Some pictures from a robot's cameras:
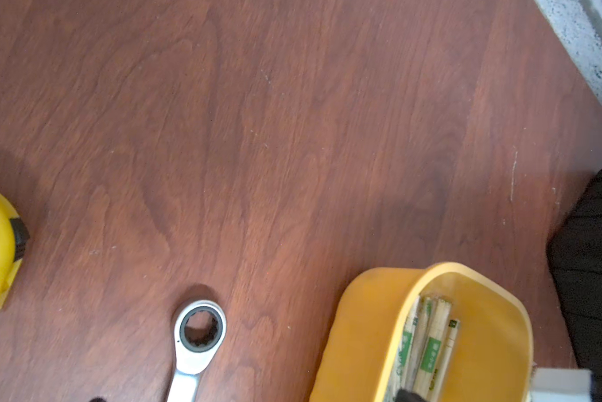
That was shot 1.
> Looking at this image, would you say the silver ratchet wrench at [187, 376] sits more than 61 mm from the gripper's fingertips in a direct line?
Yes.
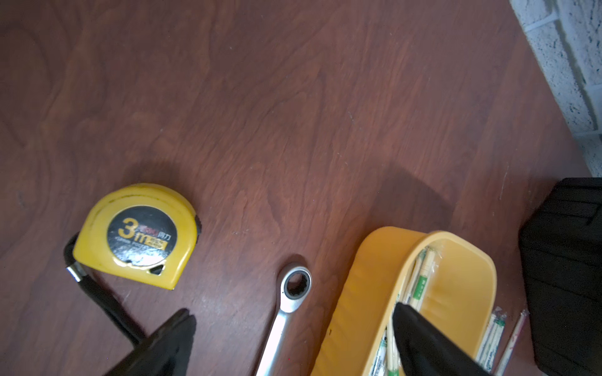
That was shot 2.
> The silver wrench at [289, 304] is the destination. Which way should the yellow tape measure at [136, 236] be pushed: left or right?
Right.
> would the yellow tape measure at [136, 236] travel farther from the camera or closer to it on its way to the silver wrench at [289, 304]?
Farther.
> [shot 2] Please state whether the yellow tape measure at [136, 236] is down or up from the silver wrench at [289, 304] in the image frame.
Up.
